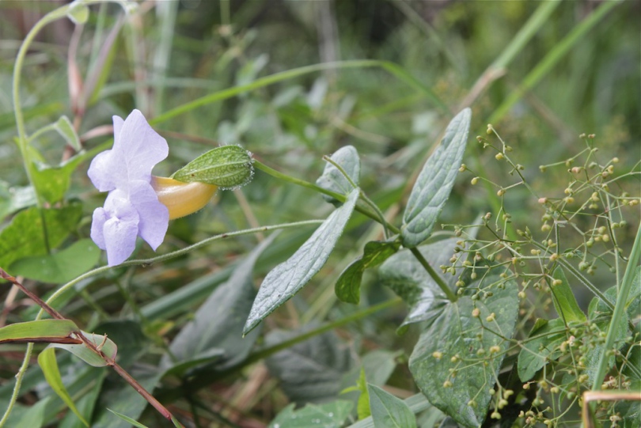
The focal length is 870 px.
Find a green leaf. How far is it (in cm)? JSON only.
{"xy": [466, 350], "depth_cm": 26.9}
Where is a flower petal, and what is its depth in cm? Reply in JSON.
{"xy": [119, 228], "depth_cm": 26.3}
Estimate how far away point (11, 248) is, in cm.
34.0
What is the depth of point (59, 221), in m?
0.352
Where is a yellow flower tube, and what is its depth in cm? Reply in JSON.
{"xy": [182, 195], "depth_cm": 28.2}
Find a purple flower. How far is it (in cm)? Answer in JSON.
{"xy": [128, 189], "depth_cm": 26.7}
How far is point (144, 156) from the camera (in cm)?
26.5
